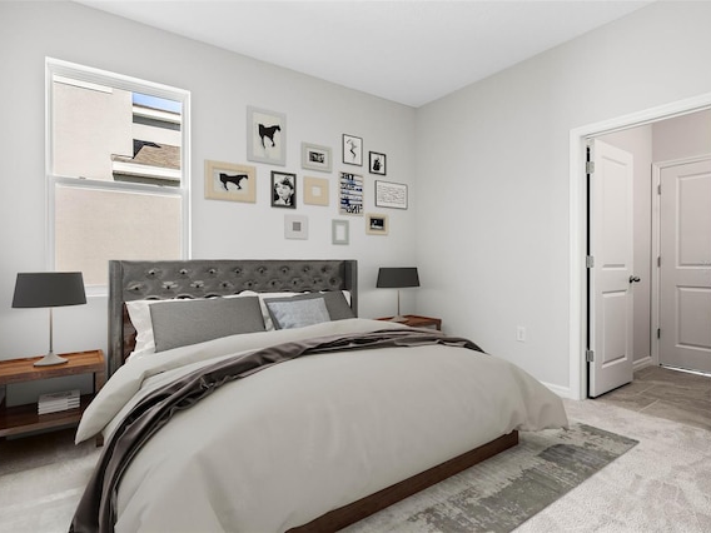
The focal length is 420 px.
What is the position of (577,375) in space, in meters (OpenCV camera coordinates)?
(1.81, 0.89, 3.46)

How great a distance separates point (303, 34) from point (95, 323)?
2.70 metres

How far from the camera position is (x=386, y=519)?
1.79 meters

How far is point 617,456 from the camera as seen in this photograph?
2.41 m

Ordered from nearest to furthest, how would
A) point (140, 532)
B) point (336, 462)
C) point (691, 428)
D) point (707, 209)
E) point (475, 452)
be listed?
point (140, 532), point (336, 462), point (475, 452), point (691, 428), point (707, 209)

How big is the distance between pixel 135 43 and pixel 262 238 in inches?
69.3

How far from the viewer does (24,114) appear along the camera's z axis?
269 cm

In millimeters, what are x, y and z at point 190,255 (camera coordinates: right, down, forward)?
(-1329, -86, 3323)

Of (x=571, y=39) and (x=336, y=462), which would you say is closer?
(x=336, y=462)

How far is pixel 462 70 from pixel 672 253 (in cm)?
300

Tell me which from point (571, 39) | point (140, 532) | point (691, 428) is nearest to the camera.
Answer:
point (140, 532)

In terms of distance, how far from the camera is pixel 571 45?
11.3ft

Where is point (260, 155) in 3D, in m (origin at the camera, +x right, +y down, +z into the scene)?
(-0.85, -0.99, 3.70)

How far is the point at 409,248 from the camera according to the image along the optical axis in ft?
15.9

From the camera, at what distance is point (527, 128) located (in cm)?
379

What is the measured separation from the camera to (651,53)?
3017 mm

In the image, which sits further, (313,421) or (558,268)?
(558,268)

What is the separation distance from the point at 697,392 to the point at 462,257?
229cm

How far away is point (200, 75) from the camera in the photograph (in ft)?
11.1

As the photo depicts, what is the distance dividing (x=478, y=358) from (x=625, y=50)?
8.55 feet

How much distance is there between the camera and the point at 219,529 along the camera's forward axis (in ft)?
4.14

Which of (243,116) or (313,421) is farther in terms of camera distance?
(243,116)

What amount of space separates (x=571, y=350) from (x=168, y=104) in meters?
3.83
